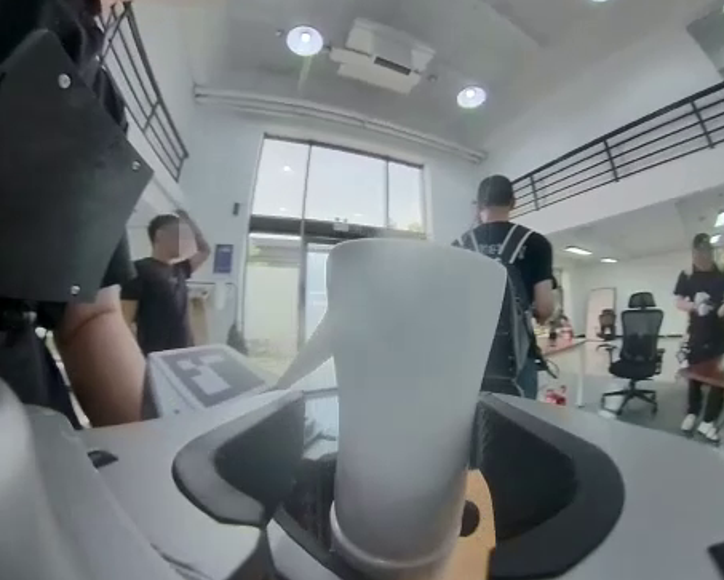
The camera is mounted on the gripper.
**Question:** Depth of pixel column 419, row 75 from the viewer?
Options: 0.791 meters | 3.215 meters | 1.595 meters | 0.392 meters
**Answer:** 3.215 meters

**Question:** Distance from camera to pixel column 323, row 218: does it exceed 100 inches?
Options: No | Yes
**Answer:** Yes

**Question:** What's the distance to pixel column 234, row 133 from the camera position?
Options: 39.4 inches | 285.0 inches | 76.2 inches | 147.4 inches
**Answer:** 147.4 inches

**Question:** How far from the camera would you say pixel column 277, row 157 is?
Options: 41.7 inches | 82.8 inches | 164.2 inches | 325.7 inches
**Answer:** 164.2 inches

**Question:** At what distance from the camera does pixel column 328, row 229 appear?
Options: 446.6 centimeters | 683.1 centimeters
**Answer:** 446.6 centimeters

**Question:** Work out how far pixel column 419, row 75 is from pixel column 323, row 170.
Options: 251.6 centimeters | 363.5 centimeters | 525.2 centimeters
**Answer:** 251.6 centimeters

